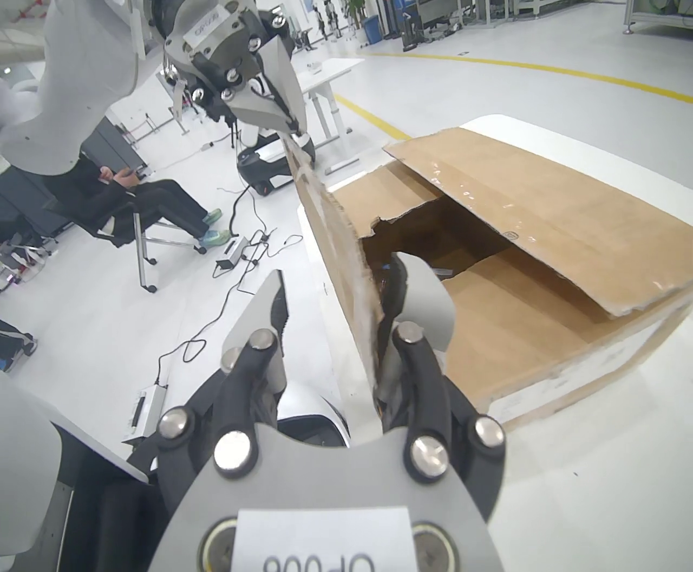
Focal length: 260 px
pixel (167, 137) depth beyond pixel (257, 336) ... 4.363 m
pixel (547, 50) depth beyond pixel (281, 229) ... 0.425 m
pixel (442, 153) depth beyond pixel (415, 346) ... 0.212 m
